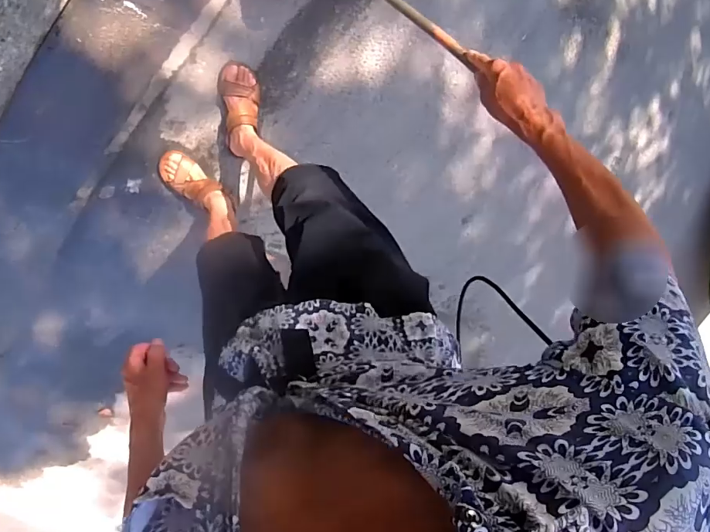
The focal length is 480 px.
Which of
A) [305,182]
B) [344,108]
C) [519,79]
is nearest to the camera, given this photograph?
[519,79]

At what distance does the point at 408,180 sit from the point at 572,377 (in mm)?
1393

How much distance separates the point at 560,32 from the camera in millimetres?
1520

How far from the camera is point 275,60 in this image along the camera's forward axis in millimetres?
1225

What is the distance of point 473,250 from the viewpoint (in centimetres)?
184.6

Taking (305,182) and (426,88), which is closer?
(305,182)

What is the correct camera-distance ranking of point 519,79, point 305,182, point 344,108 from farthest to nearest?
1. point 344,108
2. point 305,182
3. point 519,79

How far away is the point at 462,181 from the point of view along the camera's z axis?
65.60 inches

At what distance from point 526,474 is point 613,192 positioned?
1.086 ft

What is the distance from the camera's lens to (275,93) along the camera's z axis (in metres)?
1.290

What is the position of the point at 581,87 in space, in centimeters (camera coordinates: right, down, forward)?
(95.0, -64.6, 166.0)

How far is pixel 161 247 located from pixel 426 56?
1.047 m

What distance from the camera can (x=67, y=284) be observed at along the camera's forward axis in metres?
1.397

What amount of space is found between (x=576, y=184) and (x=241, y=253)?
2.069ft

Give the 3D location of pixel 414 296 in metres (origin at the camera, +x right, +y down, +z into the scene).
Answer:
(0.077, 0.040, 0.606)

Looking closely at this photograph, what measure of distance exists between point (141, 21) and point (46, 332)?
1.188 m

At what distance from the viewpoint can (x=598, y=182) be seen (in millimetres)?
453

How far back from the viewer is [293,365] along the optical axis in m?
0.481

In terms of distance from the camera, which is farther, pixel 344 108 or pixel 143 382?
pixel 344 108

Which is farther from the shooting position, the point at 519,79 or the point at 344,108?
the point at 344,108

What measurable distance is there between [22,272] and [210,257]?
90.4 cm

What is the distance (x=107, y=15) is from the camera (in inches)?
39.45

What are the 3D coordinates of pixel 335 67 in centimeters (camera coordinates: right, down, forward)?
(-3.9, -56.7, 128.9)
